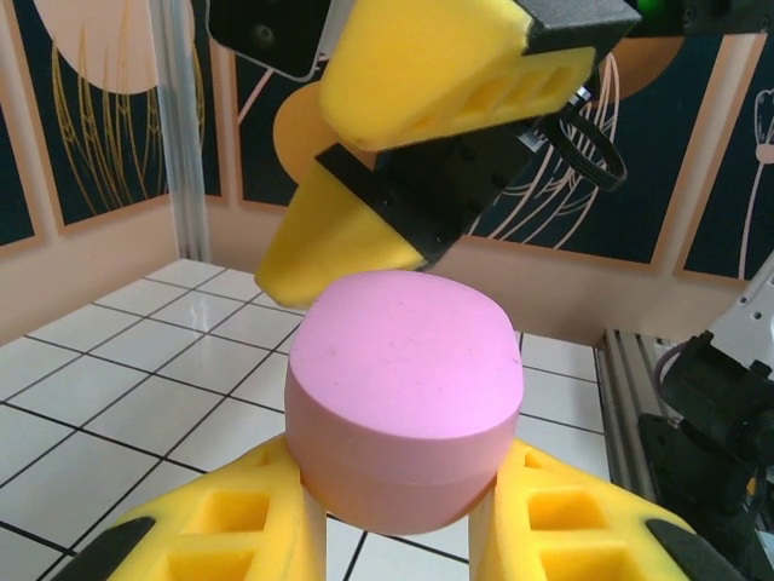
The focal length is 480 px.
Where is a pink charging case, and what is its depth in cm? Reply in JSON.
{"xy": [404, 386], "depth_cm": 7.0}
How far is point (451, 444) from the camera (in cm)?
6.5
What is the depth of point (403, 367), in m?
0.073
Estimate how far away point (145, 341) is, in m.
0.607
